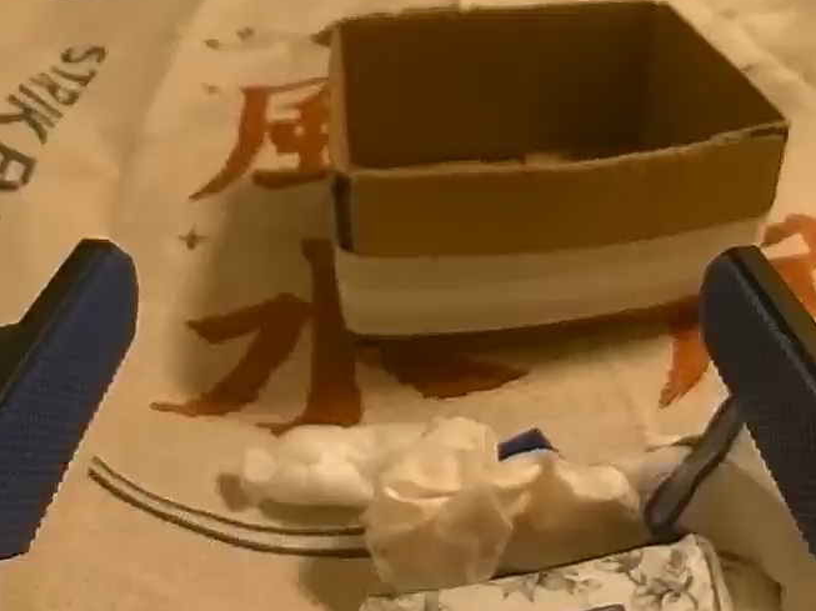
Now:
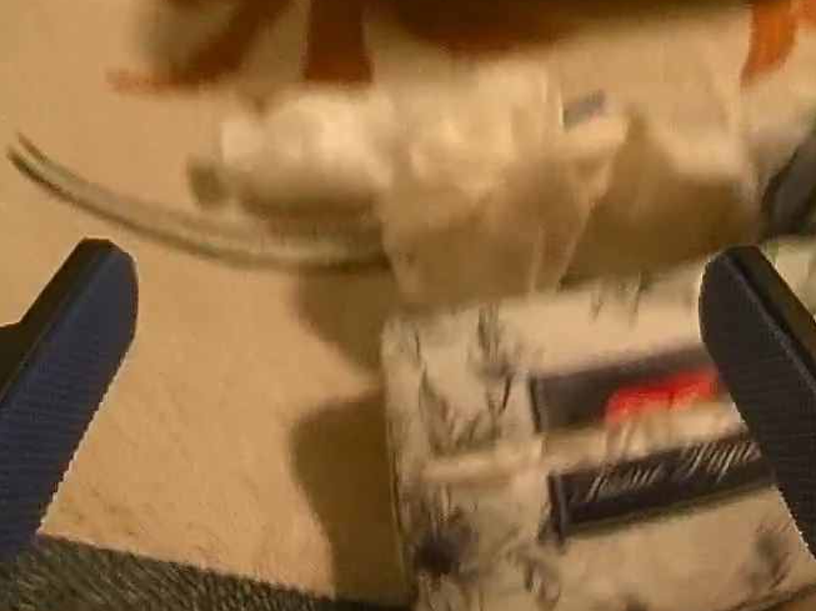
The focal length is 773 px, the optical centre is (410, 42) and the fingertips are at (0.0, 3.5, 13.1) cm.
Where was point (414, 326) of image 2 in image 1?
[381, 604]
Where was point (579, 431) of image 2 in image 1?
out of view
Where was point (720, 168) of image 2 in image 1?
[610, 492]
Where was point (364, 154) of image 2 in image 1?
[353, 476]
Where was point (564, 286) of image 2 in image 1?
[494, 575]
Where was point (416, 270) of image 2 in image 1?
[388, 561]
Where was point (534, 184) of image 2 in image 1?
[469, 509]
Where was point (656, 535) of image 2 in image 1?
out of view
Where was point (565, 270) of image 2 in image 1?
[497, 563]
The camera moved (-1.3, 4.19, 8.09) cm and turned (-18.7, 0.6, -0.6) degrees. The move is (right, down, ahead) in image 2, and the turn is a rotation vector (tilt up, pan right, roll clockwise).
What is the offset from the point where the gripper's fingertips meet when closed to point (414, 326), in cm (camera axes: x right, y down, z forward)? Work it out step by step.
Match in image 1: (381, 604)
Lens distortion: too large to triangulate
Estimated depth: about 15.4 cm
Right of the camera: about 0.1 cm
Down from the camera: about 5.9 cm
Offset = (right, down, depth) - fingertips = (0.1, 5.9, 15.4) - (0.0, 3.5, 13.1) = (0.1, 2.4, 2.3) cm
Would the fingertips close on that exact spot? no
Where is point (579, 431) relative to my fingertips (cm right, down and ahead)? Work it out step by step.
Match in image 1: out of view, so can't triangulate
Estimated depth: about 13.3 cm
Right of the camera: about 3.3 cm
Down from the camera: about 7.5 cm
Offset = (right, down, depth) - fingertips = (3.3, 7.5, 13.3) - (0.0, 3.5, 13.1) = (3.3, 4.0, 0.2) cm
Would the fingertips close on that exact spot? no
